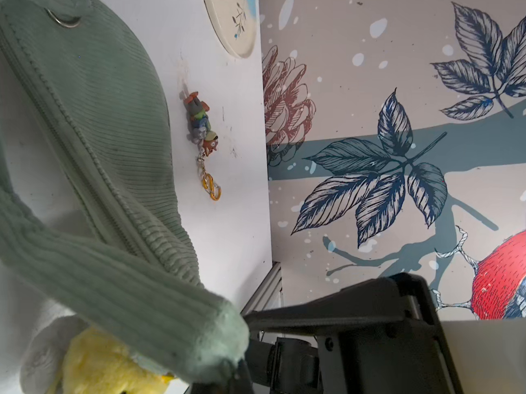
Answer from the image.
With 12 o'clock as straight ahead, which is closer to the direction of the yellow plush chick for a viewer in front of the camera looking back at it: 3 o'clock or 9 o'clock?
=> 3 o'clock
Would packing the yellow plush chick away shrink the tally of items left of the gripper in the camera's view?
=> Yes
